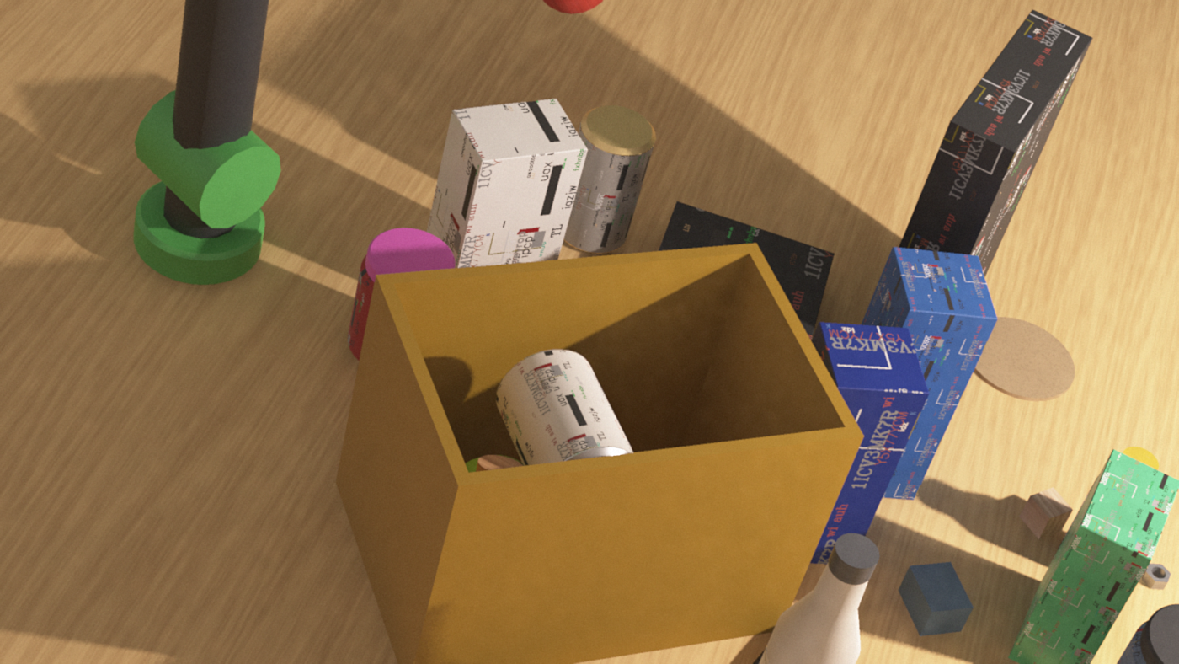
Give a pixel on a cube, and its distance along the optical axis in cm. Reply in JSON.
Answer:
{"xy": [1046, 513], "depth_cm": 180.8}

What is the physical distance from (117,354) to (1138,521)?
2.618 feet

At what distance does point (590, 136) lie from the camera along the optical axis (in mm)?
1886

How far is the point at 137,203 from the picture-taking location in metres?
1.840

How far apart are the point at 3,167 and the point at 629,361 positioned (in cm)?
58.2

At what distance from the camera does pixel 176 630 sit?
1575 mm

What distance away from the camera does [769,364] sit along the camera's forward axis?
164.8 cm

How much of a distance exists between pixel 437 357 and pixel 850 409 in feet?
1.005

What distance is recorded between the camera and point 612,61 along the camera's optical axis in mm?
2175

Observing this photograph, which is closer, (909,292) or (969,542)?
(909,292)

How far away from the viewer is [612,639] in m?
1.622

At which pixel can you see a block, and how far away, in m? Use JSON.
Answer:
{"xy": [935, 598], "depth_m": 1.709}

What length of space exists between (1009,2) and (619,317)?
0.926 meters

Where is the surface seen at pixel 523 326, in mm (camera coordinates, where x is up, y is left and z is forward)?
(4, 49, 1635)

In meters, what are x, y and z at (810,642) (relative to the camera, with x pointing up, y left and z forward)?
(-0.208, -0.148, 1.483)

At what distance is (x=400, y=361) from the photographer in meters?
1.524

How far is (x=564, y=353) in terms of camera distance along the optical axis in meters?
1.597

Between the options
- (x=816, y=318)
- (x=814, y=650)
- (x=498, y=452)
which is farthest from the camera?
(x=816, y=318)

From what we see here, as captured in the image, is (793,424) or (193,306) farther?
(193,306)
